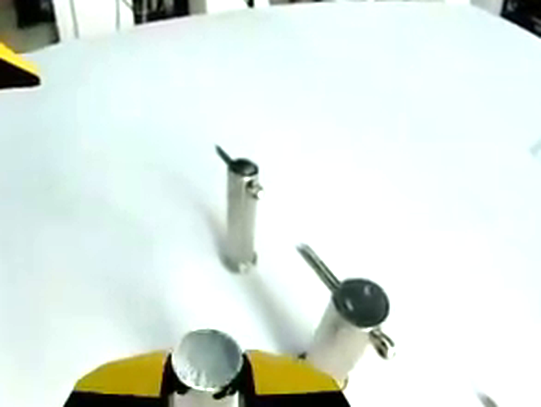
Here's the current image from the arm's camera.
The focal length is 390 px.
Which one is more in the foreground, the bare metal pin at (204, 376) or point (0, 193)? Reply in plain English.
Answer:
Comparing the bare metal pin at (204, 376) with point (0, 193), the nearer to the camera is the bare metal pin at (204, 376).
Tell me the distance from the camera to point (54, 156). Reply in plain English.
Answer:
The distance from the camera to point (54, 156) comes out to 25.6 centimeters.
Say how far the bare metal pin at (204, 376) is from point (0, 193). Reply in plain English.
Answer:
The straight-line distance between the bare metal pin at (204, 376) and point (0, 193) is 21.1 centimeters.
